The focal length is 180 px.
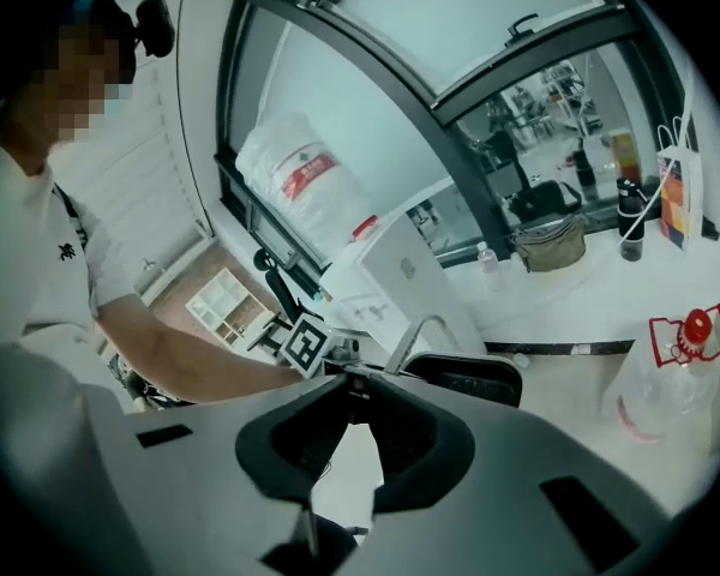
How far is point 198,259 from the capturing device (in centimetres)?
289.2

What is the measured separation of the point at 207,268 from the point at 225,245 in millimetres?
579

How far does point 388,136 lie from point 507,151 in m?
0.527

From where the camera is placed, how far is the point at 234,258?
3200 millimetres

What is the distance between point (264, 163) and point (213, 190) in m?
2.760

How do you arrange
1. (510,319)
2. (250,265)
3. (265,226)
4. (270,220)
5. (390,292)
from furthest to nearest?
(250,265) > (265,226) > (270,220) > (510,319) > (390,292)

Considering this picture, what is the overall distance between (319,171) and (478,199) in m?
0.605

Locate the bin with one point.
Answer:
(468, 378)

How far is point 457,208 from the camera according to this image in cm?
86.5

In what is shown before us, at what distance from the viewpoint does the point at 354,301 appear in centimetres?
62.1

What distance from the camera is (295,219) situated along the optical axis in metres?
0.520

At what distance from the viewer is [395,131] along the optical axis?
0.660m

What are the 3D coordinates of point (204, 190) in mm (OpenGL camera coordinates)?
(-2207, 1399, -1918)

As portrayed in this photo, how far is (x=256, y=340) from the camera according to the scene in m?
1.155

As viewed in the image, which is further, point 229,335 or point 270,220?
point 229,335

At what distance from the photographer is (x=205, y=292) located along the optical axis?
9.309ft

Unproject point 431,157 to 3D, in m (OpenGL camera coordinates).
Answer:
(0.319, 0.584, -0.679)

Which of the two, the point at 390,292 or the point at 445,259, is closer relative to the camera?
the point at 390,292
